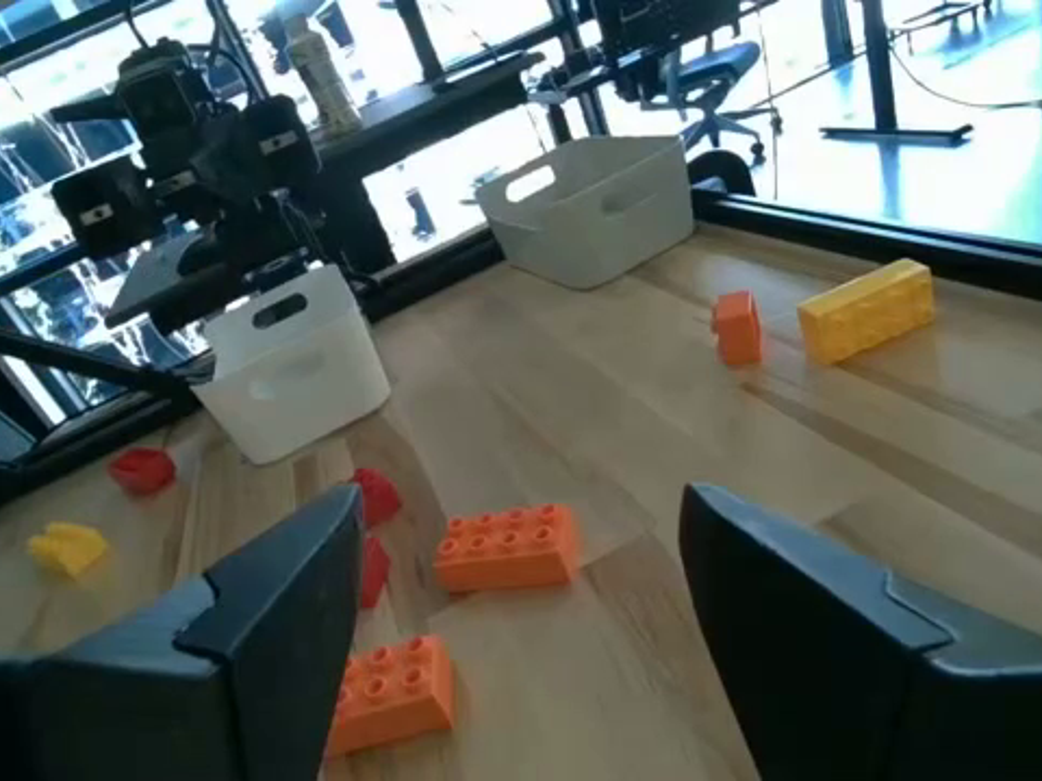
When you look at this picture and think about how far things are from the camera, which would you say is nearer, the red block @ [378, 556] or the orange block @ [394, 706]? The orange block is closest.
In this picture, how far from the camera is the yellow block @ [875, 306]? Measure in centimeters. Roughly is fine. The yellow block @ [875, 306] sits about 37 cm away.
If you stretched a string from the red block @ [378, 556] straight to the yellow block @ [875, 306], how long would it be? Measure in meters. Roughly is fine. roughly 0.29 m
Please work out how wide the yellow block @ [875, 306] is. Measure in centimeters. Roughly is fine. Probably around 4 cm.
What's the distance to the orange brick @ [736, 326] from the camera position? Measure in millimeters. The orange brick @ [736, 326] sits about 405 mm away.
